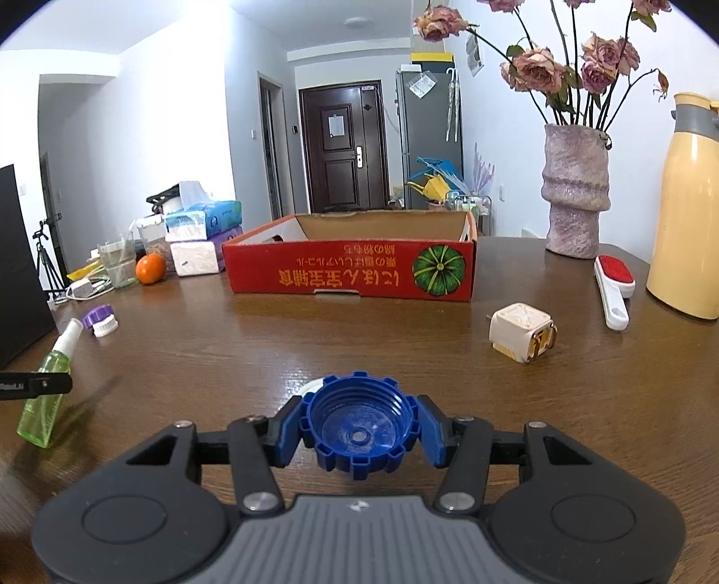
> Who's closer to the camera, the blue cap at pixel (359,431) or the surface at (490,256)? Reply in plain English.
The blue cap at pixel (359,431) and the surface at (490,256) differ in depth, and the closer of them is the blue cap at pixel (359,431).
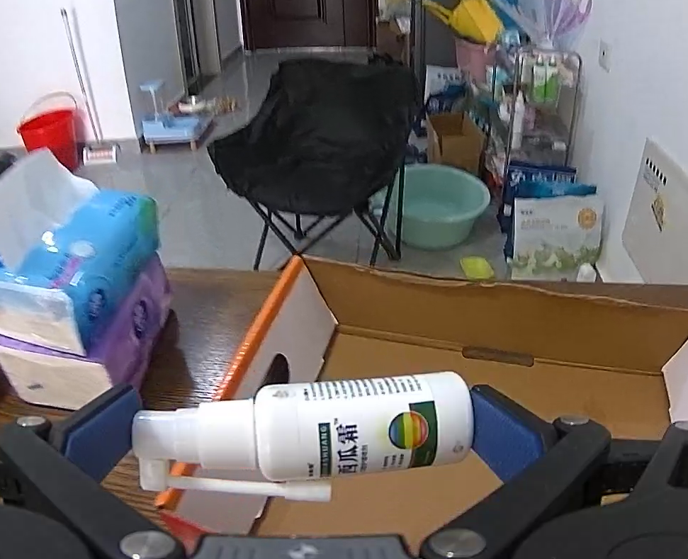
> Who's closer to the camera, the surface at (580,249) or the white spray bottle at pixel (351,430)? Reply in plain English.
The surface at (580,249) and the white spray bottle at pixel (351,430) differ in depth, and the closer of them is the white spray bottle at pixel (351,430).
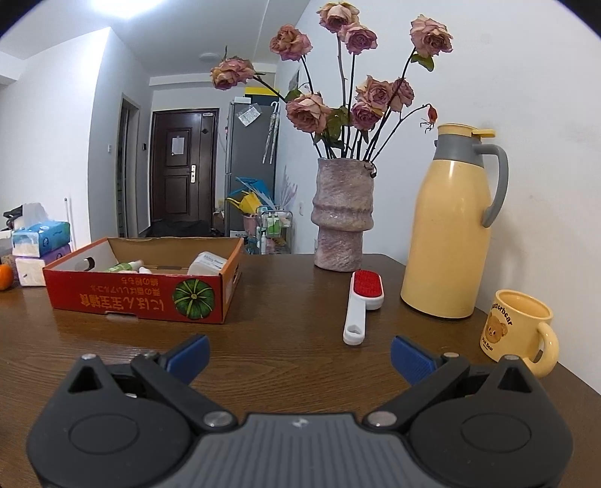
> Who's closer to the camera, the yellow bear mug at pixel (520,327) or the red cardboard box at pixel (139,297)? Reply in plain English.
The yellow bear mug at pixel (520,327) and the red cardboard box at pixel (139,297) differ in depth, and the closer of them is the yellow bear mug.
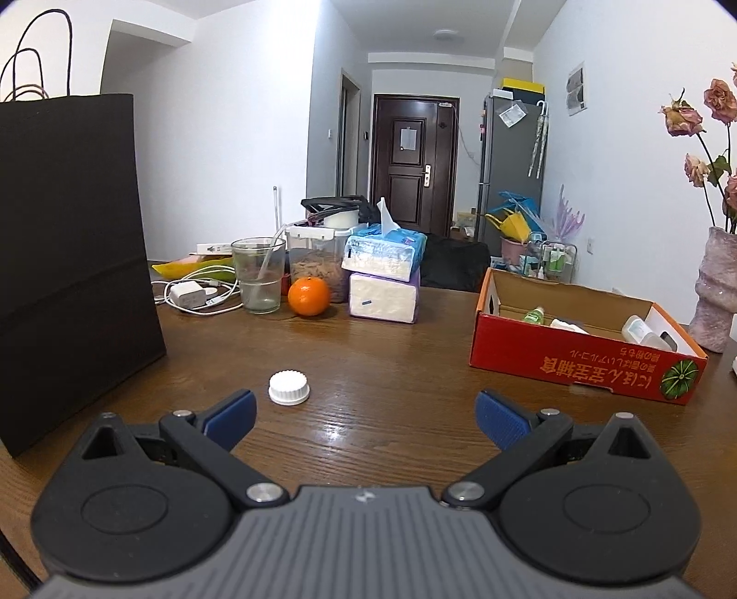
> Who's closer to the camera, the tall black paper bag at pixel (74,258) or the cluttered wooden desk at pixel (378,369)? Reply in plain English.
The tall black paper bag at pixel (74,258) and the cluttered wooden desk at pixel (378,369) differ in depth, and the closer of them is the tall black paper bag.
